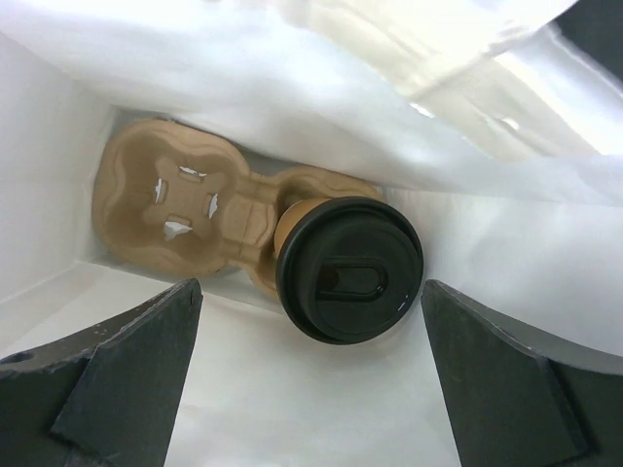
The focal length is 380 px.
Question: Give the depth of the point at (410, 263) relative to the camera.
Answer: 8.4 in.

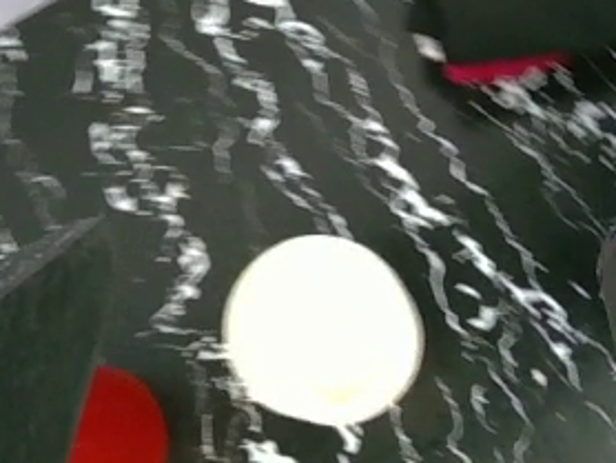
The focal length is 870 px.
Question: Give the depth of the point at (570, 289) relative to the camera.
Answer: 21.2 in.

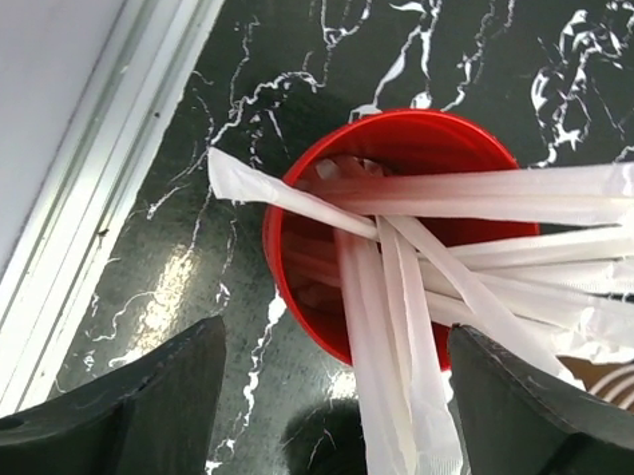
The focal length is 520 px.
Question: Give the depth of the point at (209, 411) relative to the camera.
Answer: 5.2 in.

